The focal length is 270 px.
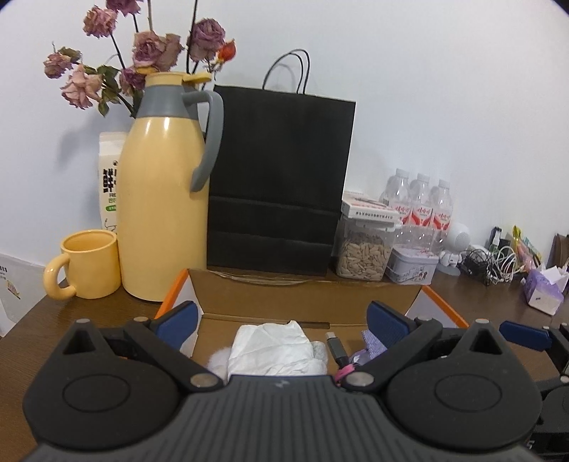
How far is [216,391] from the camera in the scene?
0.057 meters

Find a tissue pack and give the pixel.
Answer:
(544,291)

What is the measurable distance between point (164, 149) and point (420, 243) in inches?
21.87

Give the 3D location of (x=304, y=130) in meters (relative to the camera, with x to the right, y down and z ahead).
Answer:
(0.037, -0.181, 0.425)

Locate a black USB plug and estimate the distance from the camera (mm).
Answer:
(336, 348), 194 mm

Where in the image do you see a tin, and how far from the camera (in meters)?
[412,268], 0.492 meters

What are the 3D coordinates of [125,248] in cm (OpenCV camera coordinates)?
(-21.8, 1.5, 32.0)

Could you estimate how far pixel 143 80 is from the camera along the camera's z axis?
0.305 meters

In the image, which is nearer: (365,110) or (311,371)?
(311,371)

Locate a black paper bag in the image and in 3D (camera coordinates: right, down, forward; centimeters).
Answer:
(280, 177), at (-0.5, -10.3, 44.9)

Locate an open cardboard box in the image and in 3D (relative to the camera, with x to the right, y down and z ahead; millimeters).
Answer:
(305,295), at (28, 72, 327)

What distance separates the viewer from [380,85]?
19.60 inches

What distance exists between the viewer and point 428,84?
497mm

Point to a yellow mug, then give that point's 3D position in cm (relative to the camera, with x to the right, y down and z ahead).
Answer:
(85, 265), at (-27.2, 3.8, 28.9)

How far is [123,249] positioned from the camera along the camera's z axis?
0.321 metres

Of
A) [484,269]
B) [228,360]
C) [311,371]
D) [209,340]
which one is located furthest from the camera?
[484,269]

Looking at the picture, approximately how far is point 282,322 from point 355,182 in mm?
369

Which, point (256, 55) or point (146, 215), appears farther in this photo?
point (256, 55)

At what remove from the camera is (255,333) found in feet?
0.725

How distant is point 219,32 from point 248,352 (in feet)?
1.371

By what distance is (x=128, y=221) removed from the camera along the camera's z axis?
0.306m

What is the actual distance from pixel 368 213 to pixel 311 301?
0.619ft

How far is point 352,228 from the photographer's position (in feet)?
1.552
